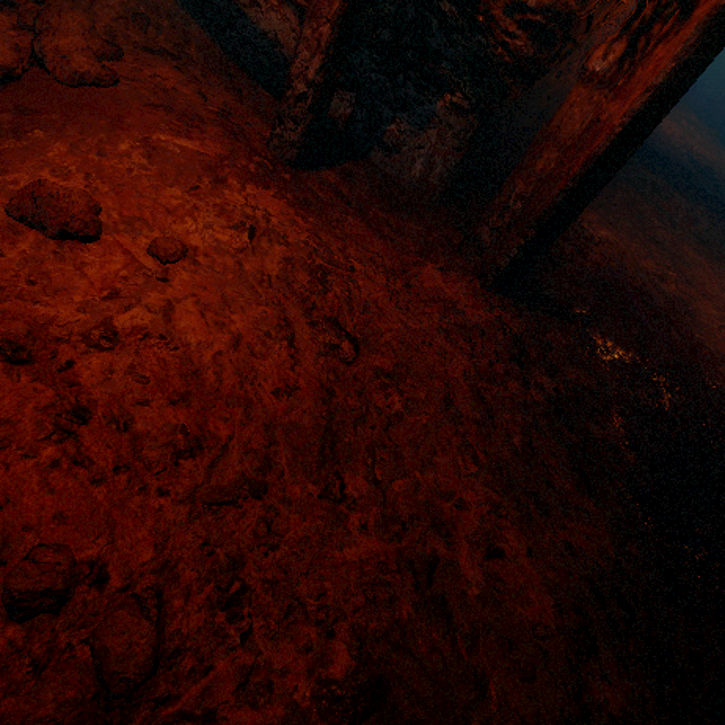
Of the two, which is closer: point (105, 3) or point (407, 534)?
point (407, 534)

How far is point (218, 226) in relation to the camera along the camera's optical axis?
8.51 ft

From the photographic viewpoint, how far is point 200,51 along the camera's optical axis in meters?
3.68

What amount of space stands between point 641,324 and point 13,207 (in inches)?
167

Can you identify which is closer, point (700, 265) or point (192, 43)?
point (192, 43)

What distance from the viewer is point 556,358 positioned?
10.9 ft

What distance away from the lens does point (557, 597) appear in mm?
2064

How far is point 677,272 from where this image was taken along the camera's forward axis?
5.24m

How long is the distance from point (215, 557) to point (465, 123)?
3.34 meters

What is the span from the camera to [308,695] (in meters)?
1.67

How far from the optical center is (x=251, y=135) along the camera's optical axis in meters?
3.23

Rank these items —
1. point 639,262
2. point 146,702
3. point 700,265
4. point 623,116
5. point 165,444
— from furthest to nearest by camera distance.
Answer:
1. point 700,265
2. point 639,262
3. point 623,116
4. point 165,444
5. point 146,702

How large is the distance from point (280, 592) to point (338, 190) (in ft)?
8.61

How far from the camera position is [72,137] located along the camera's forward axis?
255cm

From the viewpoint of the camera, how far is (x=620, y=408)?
10.9 ft

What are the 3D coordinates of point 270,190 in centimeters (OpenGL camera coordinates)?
(-52, 100, -293)

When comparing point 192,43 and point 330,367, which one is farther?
point 192,43

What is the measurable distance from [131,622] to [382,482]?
1084 millimetres

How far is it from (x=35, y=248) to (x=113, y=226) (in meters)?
0.32

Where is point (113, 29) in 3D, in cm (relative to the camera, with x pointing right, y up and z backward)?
(-164, 222, -341)

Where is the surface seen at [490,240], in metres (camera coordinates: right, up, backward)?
(0.85, 0.81, -3.25)

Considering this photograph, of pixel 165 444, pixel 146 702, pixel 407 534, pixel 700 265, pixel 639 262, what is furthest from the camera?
pixel 700 265

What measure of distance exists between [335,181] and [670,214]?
565cm
